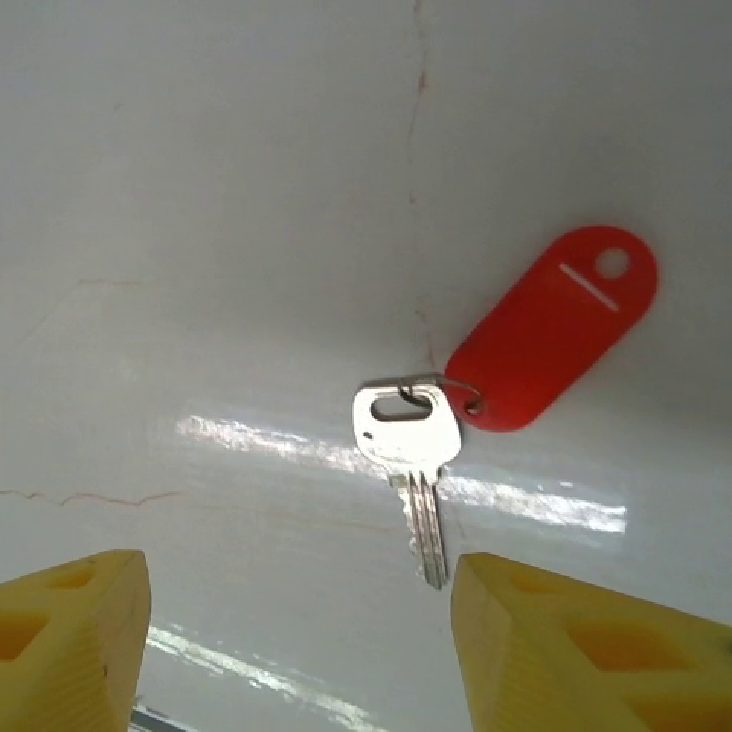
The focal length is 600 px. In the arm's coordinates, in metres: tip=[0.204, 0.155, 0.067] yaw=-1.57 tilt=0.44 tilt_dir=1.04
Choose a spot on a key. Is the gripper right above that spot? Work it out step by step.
Key: at (406, 443)
Spot straight below the gripper: (385, 456)
Error right in the picture ≈ 0.004 m
Error up in the picture ≈ 0.004 m
Picture right, in the arm's axes = (cos(yaw), sin(yaw)) = (cos(-1.57), sin(-1.57)) = (0.001, -1.000)
Picture up, in the arm's axes = (-sin(yaw), cos(yaw)) = (1.000, 0.001)
Move = error right × picture right + error up × picture up = 0.004 × (0.001, -1.000) + 0.004 × (1.000, 0.001) = (0.004, -0.004) m
New position = tip + move = (0.204, 0.155) + (0.004, -0.004) = (0.208, 0.151) m
Distance to move = √(0.004² + (-0.004)²) = 0.006 m
Lined up (within 0.02 m)? 0.006 < 0.02, so yes
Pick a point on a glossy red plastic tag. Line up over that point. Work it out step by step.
Glossy red plastic tag: at (555, 327)
Spot straight below the gripper: (385, 456)
Error right in the picture ≈ 0.033 m
Error up in the picture ≈ 0.034 m
Picture right, in the arm's axes = (cos(yaw), sin(yaw)) = (cos(-1.57), sin(-1.57)) = (0.001, -1.000)
Picture up, in the arm's axes = (-sin(yaw), cos(yaw)) = (1.000, 0.001)
Move = error right × picture right + error up × picture up = 0.033 × (0.001, -1.000) + 0.034 × (1.000, 0.001) = (0.034, -0.033) m
New position = tip + move = (0.204, 0.155) + (0.034, -0.033) = (0.238, 0.122) m
Distance to move = √(0.034² + (-0.033)²) = 0.047 m
Lined up already (within 0.02 m)? 0.047 ≥ 0.02, so no
